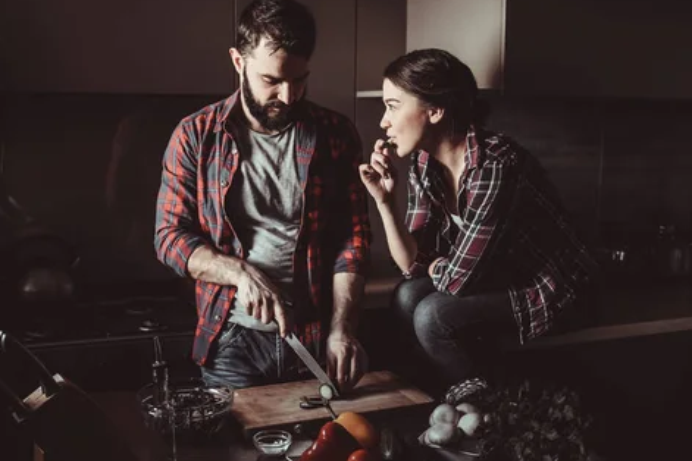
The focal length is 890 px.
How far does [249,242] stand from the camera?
2281mm

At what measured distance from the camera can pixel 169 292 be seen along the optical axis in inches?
124

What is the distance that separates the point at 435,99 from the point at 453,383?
0.80m

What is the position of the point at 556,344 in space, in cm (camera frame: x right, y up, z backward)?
(66, -36, -280)

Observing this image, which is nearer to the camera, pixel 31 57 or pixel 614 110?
pixel 31 57

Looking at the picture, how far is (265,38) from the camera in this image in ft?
7.00

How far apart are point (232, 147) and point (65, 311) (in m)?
0.93

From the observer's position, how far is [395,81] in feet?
8.20

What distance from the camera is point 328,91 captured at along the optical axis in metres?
3.20

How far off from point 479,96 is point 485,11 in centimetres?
37

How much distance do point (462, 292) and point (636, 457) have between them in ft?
3.67

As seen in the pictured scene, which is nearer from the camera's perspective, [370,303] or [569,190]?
[370,303]

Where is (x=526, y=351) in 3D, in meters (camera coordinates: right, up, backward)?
(0.56, -0.38, -2.77)

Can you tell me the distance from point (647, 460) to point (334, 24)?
74.8 inches

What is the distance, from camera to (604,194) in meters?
3.68

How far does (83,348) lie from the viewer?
2.57 metres

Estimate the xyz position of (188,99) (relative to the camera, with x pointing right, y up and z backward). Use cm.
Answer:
(-55, 46, -312)

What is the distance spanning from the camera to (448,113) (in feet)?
8.26

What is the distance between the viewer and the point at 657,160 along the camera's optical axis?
377cm

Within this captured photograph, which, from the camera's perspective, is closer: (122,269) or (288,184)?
(288,184)

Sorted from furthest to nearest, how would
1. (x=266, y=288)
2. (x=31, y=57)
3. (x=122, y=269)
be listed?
(x=122, y=269) > (x=31, y=57) > (x=266, y=288)

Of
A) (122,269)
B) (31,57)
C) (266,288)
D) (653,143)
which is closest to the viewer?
(266,288)

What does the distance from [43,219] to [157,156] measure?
0.44 metres
